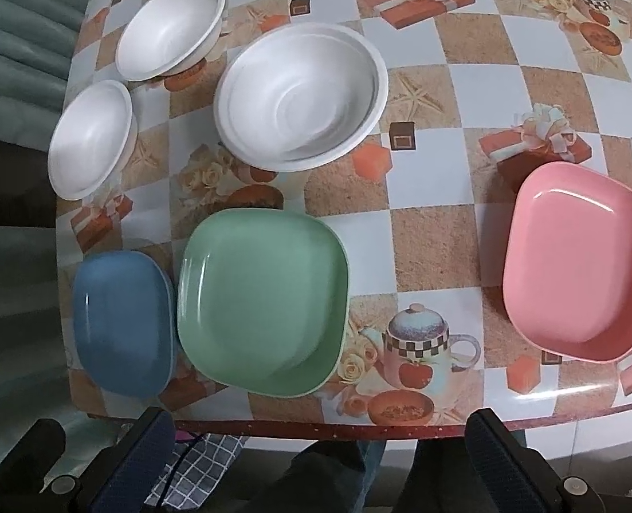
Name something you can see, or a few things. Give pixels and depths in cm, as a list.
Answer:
- pink plate [579,267]: 23.9 cm
- largest bowl [301,98]: 28.8 cm
- table [430,237]: 26.7 cm

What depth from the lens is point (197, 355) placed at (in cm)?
28.5

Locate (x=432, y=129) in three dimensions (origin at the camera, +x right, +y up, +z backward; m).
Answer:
(0.096, 0.108, -0.271)

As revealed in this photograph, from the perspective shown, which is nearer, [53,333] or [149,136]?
[149,136]

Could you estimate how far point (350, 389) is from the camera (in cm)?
27.6

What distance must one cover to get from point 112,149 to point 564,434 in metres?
1.177

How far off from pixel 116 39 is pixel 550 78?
0.509m

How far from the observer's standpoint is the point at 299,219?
271 mm

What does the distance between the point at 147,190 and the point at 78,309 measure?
156 mm

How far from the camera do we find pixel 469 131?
26.4 centimetres

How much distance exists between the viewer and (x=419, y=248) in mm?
269

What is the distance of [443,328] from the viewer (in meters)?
0.262

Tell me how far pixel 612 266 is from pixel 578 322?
0.210 ft

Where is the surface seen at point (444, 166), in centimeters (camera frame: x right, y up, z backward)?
(10.3, 7.6, -26.7)

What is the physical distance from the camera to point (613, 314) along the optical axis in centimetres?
22.2

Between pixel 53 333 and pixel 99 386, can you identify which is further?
pixel 53 333

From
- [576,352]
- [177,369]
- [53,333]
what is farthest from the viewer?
[53,333]

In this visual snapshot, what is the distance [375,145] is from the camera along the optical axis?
276 millimetres
